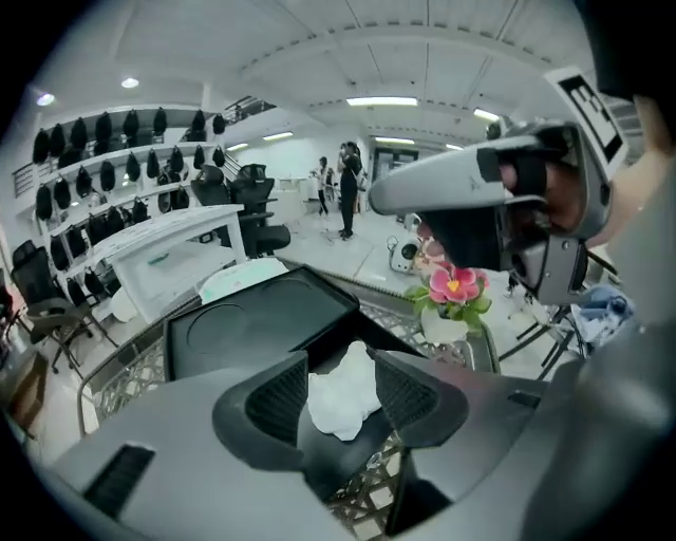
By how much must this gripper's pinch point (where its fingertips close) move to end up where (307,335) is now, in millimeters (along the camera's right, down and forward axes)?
(-47, 20, 69)

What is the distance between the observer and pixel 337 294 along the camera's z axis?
0.806ft

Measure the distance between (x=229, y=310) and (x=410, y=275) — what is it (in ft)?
6.268

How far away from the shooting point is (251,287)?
24.1cm

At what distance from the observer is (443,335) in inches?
9.02

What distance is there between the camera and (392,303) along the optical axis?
13.67 inches

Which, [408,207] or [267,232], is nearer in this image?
[408,207]

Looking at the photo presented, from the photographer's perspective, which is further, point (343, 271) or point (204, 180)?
point (343, 271)

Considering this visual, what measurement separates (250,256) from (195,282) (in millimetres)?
614

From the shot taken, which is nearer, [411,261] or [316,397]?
[316,397]

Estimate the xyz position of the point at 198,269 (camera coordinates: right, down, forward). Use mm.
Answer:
(-625, -14, 565)

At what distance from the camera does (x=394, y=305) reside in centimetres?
34.1

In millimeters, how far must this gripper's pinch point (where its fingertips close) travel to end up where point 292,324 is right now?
106

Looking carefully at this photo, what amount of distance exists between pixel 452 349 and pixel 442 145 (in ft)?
20.823

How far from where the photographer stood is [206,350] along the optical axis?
139 mm

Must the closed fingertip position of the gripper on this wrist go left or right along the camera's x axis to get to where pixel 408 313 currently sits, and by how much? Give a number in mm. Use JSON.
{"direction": "right", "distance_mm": 137}

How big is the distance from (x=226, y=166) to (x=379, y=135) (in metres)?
5.310

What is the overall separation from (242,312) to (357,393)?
0.178m

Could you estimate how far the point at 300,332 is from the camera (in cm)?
18.2

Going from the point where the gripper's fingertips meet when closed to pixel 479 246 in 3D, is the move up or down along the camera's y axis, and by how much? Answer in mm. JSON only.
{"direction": "up", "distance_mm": 74}

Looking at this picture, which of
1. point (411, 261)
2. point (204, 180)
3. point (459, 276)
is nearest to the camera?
point (459, 276)

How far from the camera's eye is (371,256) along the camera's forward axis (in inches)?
87.24

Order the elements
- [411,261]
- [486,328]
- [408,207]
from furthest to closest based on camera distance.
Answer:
[411,261] > [486,328] > [408,207]

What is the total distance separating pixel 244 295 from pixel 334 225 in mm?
3441

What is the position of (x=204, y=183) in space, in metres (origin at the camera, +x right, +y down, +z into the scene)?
(-0.975, -0.643, 0.848)

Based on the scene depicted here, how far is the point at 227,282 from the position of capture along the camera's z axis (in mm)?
283

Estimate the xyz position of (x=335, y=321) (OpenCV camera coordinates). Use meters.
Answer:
(-0.007, 0.062, 0.200)
